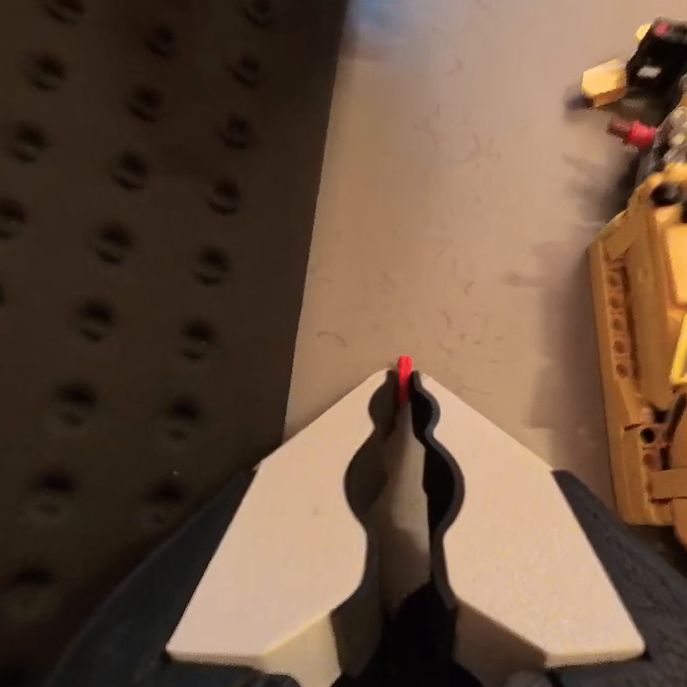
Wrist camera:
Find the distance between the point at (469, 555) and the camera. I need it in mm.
In camera coordinates, the point at (469, 555) has a depth of 70 mm.

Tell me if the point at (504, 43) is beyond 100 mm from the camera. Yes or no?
yes

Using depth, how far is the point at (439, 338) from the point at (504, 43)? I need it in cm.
As the crow flies, the point at (439, 338) to the point at (504, 43) is 13 cm.

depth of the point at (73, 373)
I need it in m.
The point at (73, 373) appears at a camera distance of 0.13 m.

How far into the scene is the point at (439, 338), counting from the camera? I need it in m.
In this image, the depth of the point at (439, 338) is roughly 0.16 m.

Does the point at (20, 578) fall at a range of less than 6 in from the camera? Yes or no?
yes

